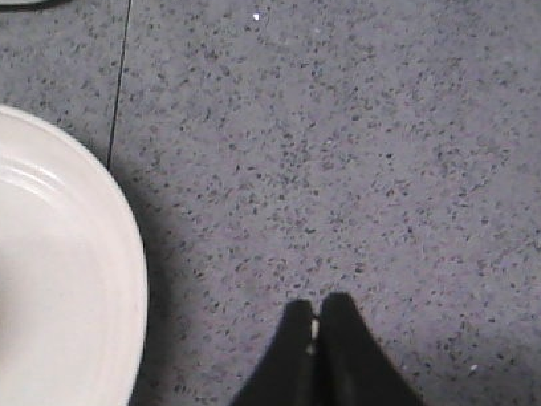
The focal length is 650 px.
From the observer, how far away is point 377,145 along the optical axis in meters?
0.282

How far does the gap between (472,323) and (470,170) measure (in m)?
0.068

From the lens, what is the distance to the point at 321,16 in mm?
325

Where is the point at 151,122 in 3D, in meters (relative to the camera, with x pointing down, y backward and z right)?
(-0.036, -0.297, -0.053)

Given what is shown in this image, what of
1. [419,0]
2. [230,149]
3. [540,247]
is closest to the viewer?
[540,247]

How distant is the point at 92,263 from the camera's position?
255 millimetres

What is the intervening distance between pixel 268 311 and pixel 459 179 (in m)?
0.097

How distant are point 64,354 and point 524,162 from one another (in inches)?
7.76

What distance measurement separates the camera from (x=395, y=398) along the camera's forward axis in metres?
0.080

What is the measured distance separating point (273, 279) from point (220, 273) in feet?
0.068

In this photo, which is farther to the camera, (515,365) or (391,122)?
(391,122)

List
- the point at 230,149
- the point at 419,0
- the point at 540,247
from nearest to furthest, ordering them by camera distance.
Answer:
the point at 540,247, the point at 230,149, the point at 419,0

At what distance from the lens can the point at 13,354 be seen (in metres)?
0.246

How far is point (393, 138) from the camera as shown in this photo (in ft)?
0.931

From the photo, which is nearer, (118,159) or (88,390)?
(88,390)

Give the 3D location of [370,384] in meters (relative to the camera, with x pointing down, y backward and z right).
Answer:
(0.023, -0.084, 0.013)

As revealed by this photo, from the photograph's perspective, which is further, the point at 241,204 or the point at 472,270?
the point at 241,204

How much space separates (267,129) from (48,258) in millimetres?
104

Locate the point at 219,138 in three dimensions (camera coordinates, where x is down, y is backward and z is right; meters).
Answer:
(-0.029, -0.290, -0.023)

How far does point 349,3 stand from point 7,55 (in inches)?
6.67

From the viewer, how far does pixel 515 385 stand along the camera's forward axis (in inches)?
8.96

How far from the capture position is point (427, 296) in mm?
246

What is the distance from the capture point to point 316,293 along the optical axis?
25.0cm
